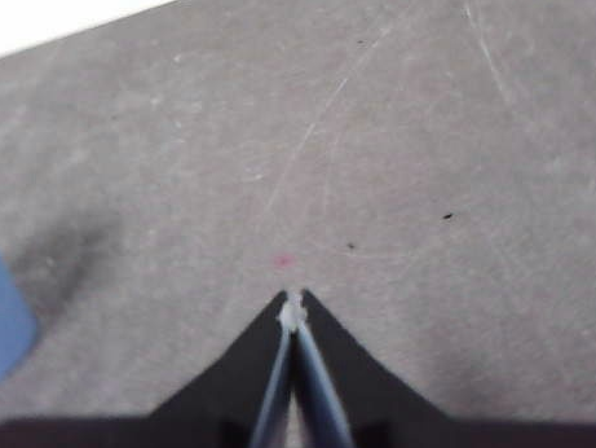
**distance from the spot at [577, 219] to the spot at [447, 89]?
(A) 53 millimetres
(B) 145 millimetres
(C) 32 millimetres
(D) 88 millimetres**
(B)

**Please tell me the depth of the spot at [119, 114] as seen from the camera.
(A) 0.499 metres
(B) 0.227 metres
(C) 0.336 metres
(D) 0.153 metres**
(A)

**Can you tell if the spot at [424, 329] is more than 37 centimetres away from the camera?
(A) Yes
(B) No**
(B)

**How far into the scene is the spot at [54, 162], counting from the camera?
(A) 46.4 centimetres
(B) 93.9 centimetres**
(A)

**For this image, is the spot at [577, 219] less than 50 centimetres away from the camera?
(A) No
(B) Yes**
(B)

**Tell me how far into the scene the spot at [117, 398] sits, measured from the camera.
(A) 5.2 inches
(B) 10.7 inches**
(B)

